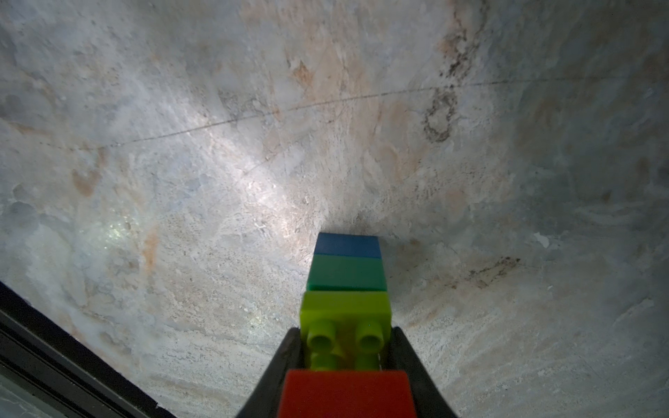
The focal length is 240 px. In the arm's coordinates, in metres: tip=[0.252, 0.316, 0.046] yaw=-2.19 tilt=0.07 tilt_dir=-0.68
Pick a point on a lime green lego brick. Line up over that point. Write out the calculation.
Lime green lego brick: pixel (345, 319)
Where the gripper would land: (339, 340)
Gap right in the image ~ 0.002 m
Gap up in the image ~ 0.020 m
Image right, in the arm's axes = (cos(yaw), sin(yaw)) = (cos(-2.19), sin(-2.19)) = (-0.580, -0.814)
Image up, in the arm's axes = (-sin(yaw), cos(yaw)) = (0.814, -0.580)
Move = gap right * image right + gap up * image up = 0.002 * (-0.580, -0.814) + 0.020 * (0.814, -0.580) = (0.015, -0.013) m
New position = tip + move = (0.252, 0.316) + (0.015, -0.013) = (0.267, 0.303) m
Length of the move = sqrt(0.015**2 + (-0.013)**2) = 0.01985 m
Lined up before the move (within 0.02 m)? 0.01985 < 0.02, so yes
